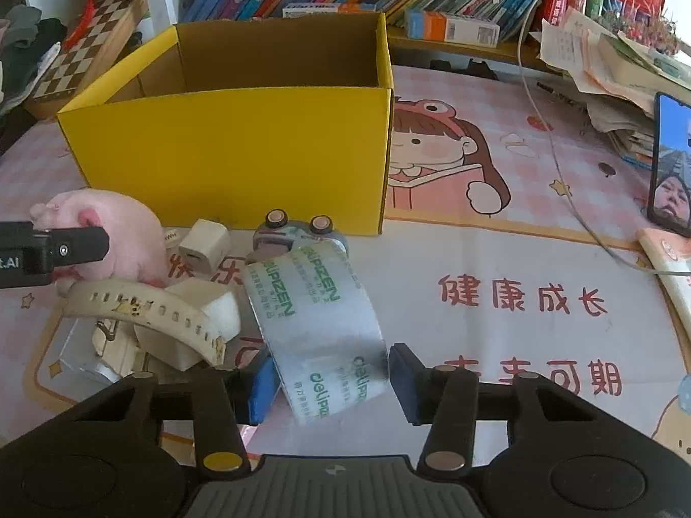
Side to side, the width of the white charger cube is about 0.032 meters.
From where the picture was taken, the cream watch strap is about 0.152 meters away.
